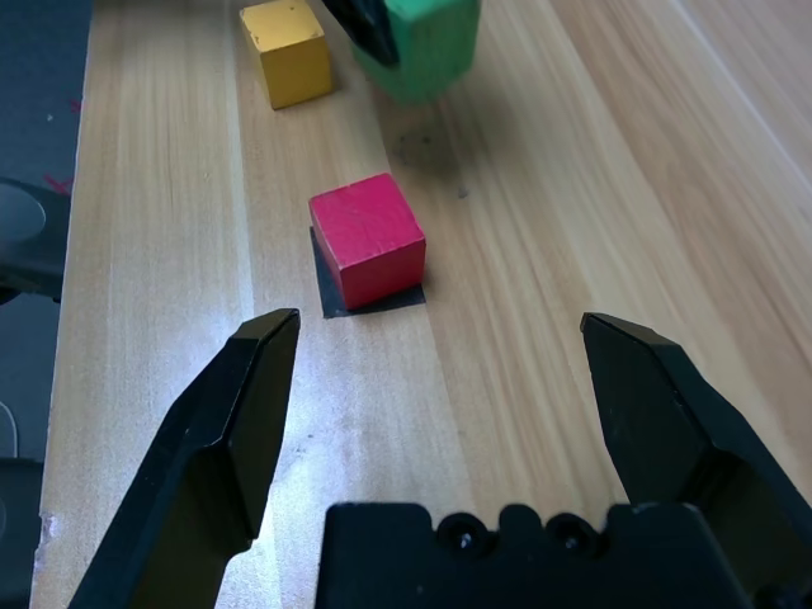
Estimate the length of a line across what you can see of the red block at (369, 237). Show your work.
Actual size ≈ 5.3 cm
Edge pixels: (349, 185), (392, 293)
Size in the image = √((392 − 349)² + (293 − 185)²) = 116 px
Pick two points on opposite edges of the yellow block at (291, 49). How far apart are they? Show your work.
Actual size ≈ 4.2 cm
Edge pixels: (255, 60), (326, 40)
Size in the image = √((326 − 255)² + (60 − 40)²) = 74 px
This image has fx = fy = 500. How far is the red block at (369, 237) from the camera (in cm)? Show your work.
Distance = focal length × actual size ÷ size in the image = 500 × 5.3 ÷ 116 = 22.8 cm
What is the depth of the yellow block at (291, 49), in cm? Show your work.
Distance = focal length × actual size ÷ size in the image = 500 × 4.2 ÷ 74 = 28.4 cm
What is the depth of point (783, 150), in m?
0.279
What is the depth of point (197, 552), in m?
0.076
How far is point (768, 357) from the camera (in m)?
0.220
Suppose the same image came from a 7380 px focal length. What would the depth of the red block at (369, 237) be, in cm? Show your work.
Distance = focal length × actual size ÷ size in the image = 7380 × 5.3 ÷ 116 = 337.2 cm
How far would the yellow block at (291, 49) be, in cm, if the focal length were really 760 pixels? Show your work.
Distance = focal length × actual size ÷ size in the image = 760 × 4.2 ÷ 74 = 43.1 cm
